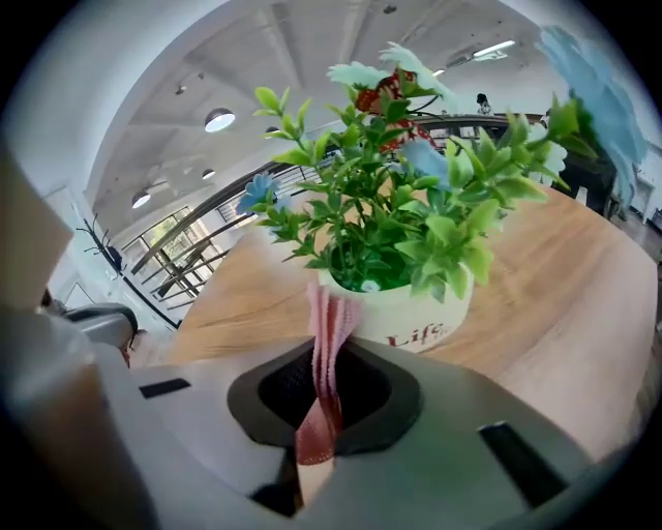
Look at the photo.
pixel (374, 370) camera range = 6.6 centimeters
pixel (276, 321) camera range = 18.3 centimeters
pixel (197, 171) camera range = 383.2 centimeters
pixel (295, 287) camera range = 22.1 centimeters
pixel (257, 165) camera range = 480.5 centimeters
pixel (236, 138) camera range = 370.6 centimeters
